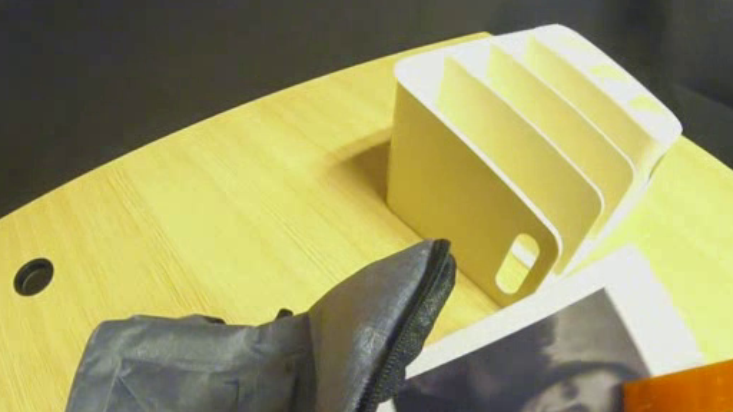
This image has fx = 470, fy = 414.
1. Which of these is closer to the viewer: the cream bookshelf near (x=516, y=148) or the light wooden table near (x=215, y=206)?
the cream bookshelf
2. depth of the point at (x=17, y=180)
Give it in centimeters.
48.3 cm
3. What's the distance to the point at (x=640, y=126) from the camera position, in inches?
19.5 in
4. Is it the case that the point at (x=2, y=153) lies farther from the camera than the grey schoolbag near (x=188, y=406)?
yes
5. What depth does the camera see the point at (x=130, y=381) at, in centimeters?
31.7 cm
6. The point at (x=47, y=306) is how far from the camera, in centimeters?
40.0 cm
